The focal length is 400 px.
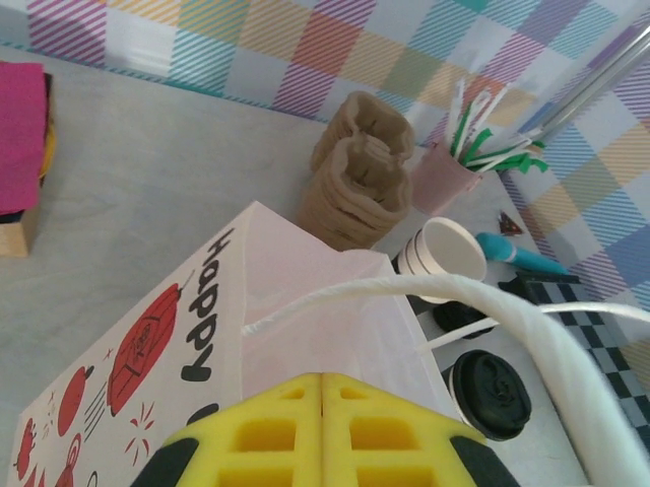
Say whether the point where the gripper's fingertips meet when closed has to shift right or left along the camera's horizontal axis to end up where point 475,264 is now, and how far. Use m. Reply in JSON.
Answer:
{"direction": "right", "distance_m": 0.177}

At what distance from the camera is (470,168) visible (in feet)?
2.150

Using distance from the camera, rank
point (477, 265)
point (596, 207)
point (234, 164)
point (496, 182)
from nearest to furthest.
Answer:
point (477, 265) → point (234, 164) → point (596, 207) → point (496, 182)

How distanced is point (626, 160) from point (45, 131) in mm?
940

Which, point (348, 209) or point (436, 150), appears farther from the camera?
point (436, 150)

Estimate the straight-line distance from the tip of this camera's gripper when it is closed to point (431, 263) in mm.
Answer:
348

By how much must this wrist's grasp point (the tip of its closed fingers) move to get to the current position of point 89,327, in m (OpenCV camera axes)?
(-0.218, 0.043, 0.281)

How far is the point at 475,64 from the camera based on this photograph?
72.1 centimetres

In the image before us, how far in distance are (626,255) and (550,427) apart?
1.286 feet

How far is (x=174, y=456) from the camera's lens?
59mm

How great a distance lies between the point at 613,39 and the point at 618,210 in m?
0.321

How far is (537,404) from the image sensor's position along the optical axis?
1.887 ft

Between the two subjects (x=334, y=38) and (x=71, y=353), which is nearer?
(x=71, y=353)

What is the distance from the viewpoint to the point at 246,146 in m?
0.602

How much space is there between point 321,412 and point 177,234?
0.433 m

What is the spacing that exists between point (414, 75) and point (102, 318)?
0.629 meters

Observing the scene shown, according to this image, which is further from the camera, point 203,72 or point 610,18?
point 610,18

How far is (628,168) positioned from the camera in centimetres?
75.5

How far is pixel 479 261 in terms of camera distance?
0.455 m

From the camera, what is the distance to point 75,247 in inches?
16.09

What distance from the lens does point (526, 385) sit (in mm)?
587

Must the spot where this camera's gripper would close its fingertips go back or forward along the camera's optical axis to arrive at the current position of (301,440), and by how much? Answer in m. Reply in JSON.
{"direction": "back", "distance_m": 0.030}

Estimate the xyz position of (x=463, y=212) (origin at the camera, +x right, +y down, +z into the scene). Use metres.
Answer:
(0.279, -0.063, 0.768)

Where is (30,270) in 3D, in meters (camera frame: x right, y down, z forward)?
(-0.276, 0.024, 0.378)

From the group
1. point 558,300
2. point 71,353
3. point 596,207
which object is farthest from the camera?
point 596,207

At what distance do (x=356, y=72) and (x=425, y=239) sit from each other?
38.7cm

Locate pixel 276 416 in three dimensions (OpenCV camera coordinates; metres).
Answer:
(-0.008, 0.030, 0.070)
